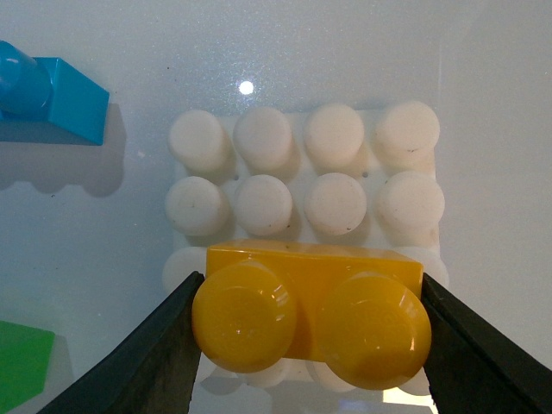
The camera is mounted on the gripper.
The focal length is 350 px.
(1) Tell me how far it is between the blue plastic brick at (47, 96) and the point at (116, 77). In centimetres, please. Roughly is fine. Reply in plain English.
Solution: Taking depth into account, the blue plastic brick at (47, 96) and the point at (116, 77) are 5 centimetres apart.
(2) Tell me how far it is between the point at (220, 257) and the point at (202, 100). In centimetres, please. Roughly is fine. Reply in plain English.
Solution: Taking depth into account, the point at (220, 257) and the point at (202, 100) are 12 centimetres apart.
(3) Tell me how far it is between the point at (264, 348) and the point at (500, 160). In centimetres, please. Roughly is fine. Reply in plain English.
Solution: Taking depth into account, the point at (264, 348) and the point at (500, 160) are 15 centimetres apart.
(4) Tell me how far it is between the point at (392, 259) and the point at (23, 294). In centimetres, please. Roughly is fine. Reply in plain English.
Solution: Taking depth into account, the point at (392, 259) and the point at (23, 294) are 20 centimetres apart.
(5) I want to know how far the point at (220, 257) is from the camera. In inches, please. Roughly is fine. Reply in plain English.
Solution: The depth of the point at (220, 257) is 4 inches.
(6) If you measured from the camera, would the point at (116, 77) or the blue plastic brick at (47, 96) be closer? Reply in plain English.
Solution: Of the point at (116, 77) and the blue plastic brick at (47, 96), the lower depth value goes to the blue plastic brick at (47, 96).
